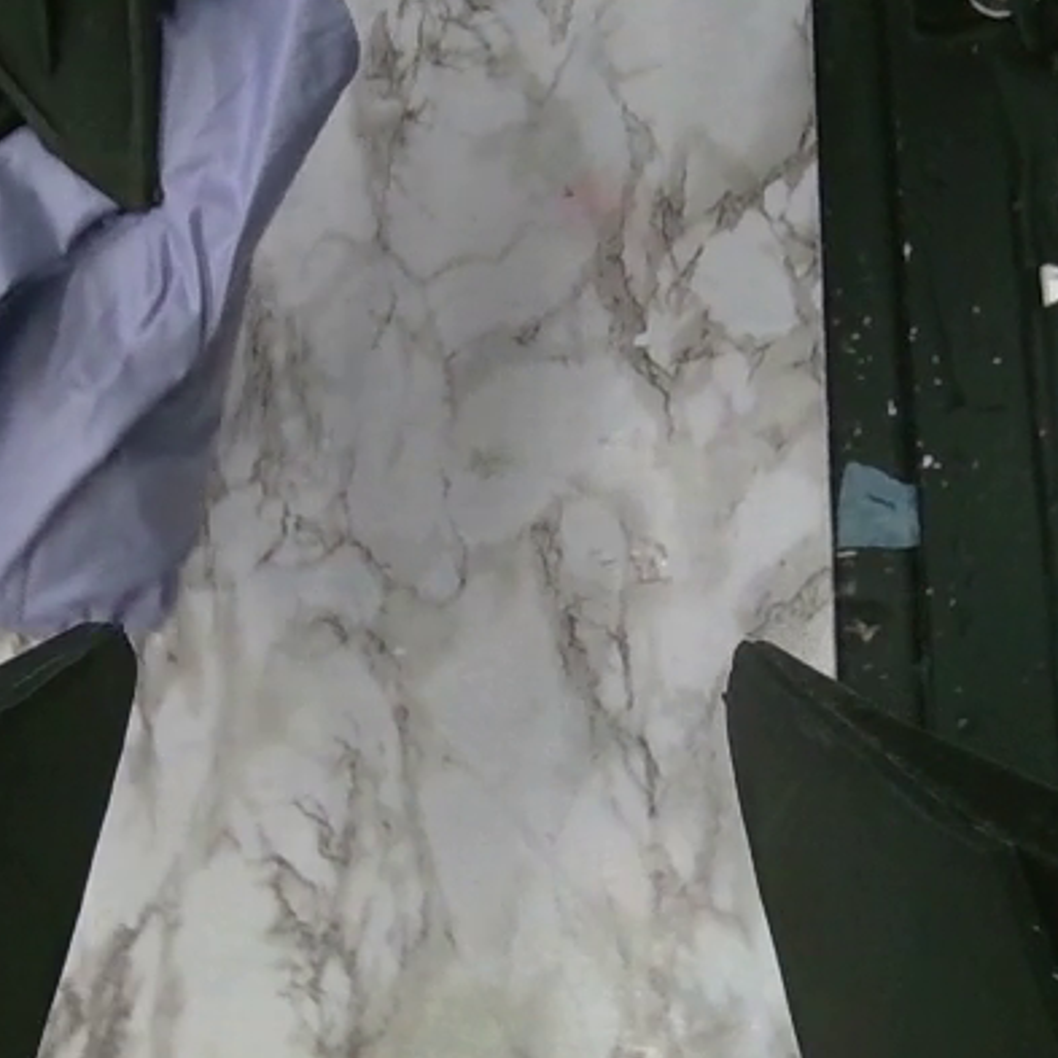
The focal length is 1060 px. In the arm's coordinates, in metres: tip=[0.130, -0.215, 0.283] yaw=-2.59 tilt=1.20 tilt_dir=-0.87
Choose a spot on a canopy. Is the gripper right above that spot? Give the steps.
Canopy: pixel (82, 335)
Where the gripper would land: (708, 785)
Offset right in the image ≈ -0.104 m
Offset up in the image ≈ 0.092 m
Image right, in the arm's axes = (cos(yaw), sin(yaw)) = (cos(-2.59), sin(-2.59)) = (-0.852, -0.524)
Image up, in the arm's axes = (-sin(yaw), cos(yaw)) = (0.524, -0.852)
Move = offset right × image right + offset up × image up = -0.104 × (-0.852, -0.524) + 0.092 × (0.524, -0.852) = (0.137, -0.024) m
Goal = tip + move = (0.130, -0.215) + (0.137, -0.024) = (0.267, -0.239) m
Length of the move = √(0.137² + (-0.024)²) = 0.139 m
Lined up (within 0.02 m)? 0.139 ≥ 0.02, so no
